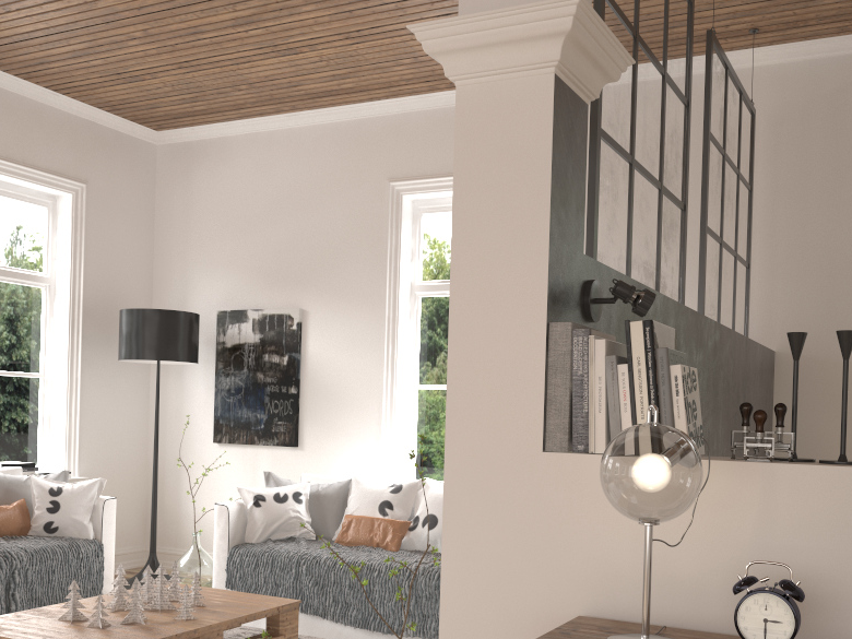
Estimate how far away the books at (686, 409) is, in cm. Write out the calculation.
Endpoints: (688, 365), (699, 451)
Physical size ≈ 17.9 cm
Size in pixels = √((699 − 688)² + (451 − 365)²) = 87 px
Focal length ≈ 970 px
Distance from the camera = focal length × physical size ÷ size in pixels = 970 × 17.9 ÷ 87 = 199.6 cm
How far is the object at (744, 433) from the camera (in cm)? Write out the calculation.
Endpoints: (748, 402), (739, 458)
Physical size ≈ 11.5 cm
Size in pixels = √((748 − 739)² + (458 − 402)²) = 57 px
Distance from the camera = focal length × physical size ÷ size in pixels = 970 × 11.5 ÷ 57 = 195.7 cm
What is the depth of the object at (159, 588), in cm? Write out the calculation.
Endpoints: (161, 566), (161, 610)
Physical size ≈ 18.4 cm
Size in pixels = 610 − 566 = 44 px
Distance from the camera = focal length × physical size ÷ size in pixels = 970 × 18.4 ÷ 44 = 405.6 cm
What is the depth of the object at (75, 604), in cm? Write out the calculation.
Endpoints: (74, 580), (61, 621)
Physical size ≈ 16.8 cm
Size in pixels = √((74 − 61)² + (621 − 580)²) = 43 px
Distance from the camera = focal length × physical size ÷ size in pixels = 970 × 16.8 ÷ 43 = 379.0 cm
